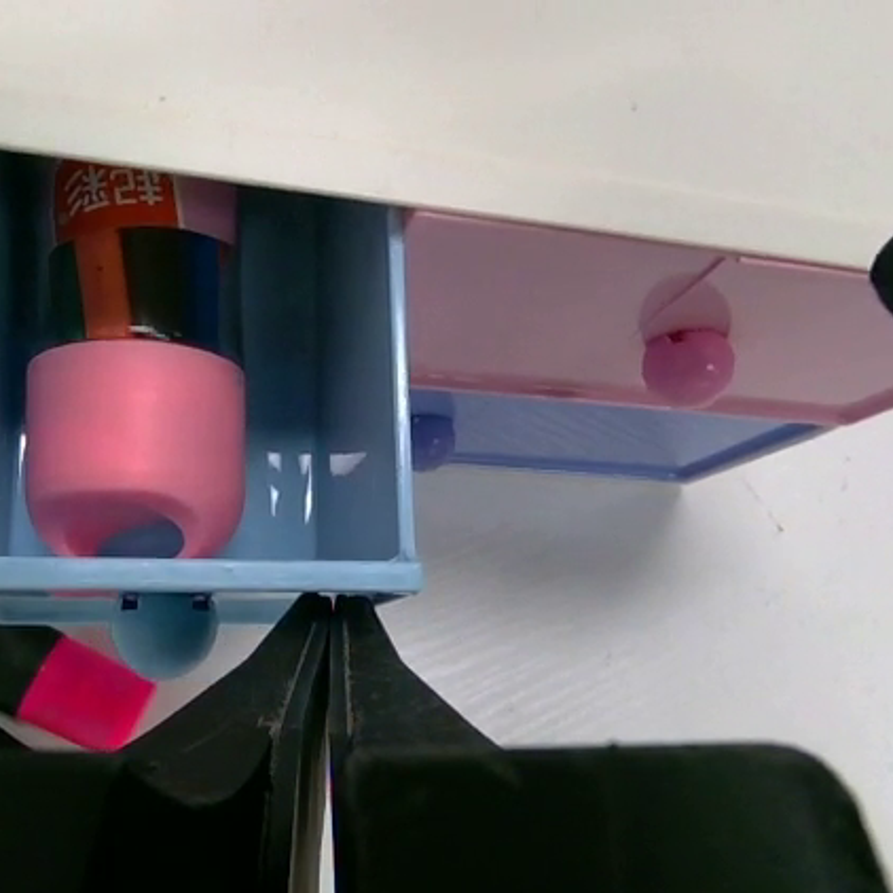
How far is the pink cap at (87, 693) away from the open blue drawer at (3, 563), in cm?
Answer: 13.6 centimetres.
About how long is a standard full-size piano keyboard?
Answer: A full-size piano keyboard with 88 keys is about 1.2 metres long.
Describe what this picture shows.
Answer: A dark gripper is in front of a small white-topped unit with blue and pink drawers, and an open blue drawer holds a bottle with a pink end.
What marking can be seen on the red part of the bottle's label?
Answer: It has light-coloured Chinese characters printed on it.
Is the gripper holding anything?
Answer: No object can be seen held between its jaws, though their closed tips are right by the front edge of the open light blue drawer.
Edge to edge, how wide is the pink cap at (87, 693), in cm?
Answer: 3.2 centimetres.
